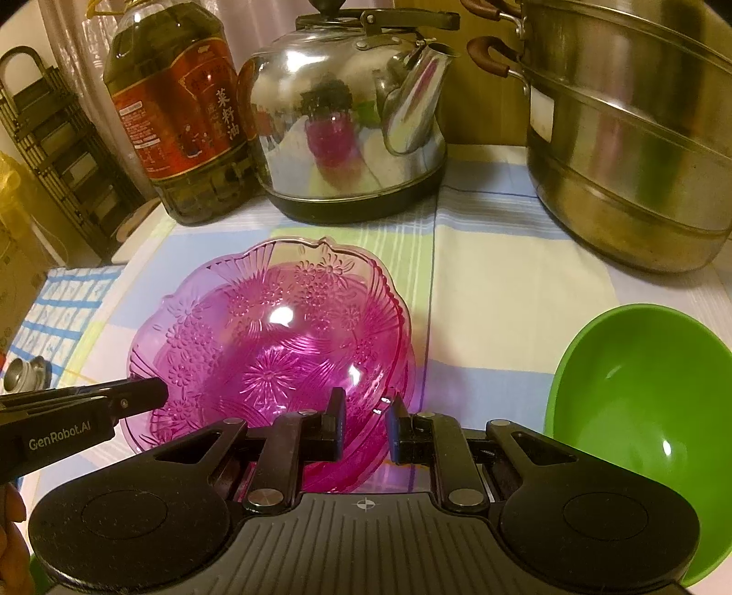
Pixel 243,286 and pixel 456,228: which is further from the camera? Pixel 456,228
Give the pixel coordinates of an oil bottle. 179,115
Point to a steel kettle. 352,115
